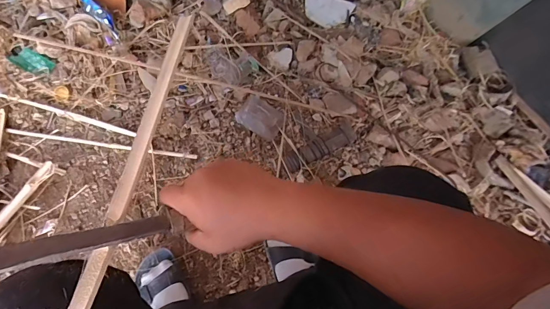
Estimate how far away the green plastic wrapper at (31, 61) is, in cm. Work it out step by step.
Edges: (10, 51), (52, 71)
True size ≈ 12.5 cm
Size in pixels = √((52 − 10)² + (71 − 51)²) = 47 px
Focal length ≈ 340 px
Depth = focal length × true size / size in pixels = 340 × 12.5 / 47 = 90.4 cm
